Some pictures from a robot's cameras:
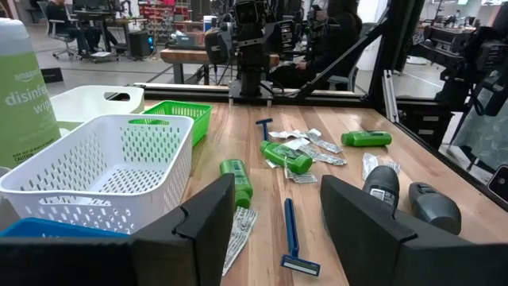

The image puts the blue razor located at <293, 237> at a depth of 27 cm.
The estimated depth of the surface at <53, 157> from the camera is 28 cm.
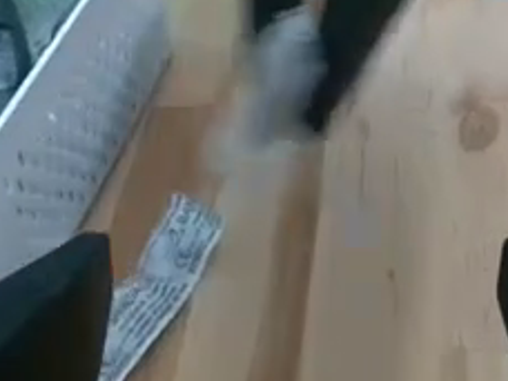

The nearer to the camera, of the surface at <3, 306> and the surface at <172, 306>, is the surface at <3, 306>.
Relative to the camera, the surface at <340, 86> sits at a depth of 12 cm.
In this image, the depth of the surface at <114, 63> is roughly 31 cm.
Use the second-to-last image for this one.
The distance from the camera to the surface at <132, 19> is 378 cm.
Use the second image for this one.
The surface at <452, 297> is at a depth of 27 cm.
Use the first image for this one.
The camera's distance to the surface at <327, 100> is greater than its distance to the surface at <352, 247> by 65 cm.
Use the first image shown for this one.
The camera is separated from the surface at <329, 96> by 74 cm.
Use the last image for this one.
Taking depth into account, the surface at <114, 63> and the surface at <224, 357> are 13 cm apart.
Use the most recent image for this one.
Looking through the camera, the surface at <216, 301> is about 28 cm away.
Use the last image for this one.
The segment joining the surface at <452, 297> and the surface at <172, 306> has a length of 10 cm.
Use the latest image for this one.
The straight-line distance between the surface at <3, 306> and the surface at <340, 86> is 6 cm.
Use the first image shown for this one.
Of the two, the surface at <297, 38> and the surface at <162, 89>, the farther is the surface at <162, 89>.
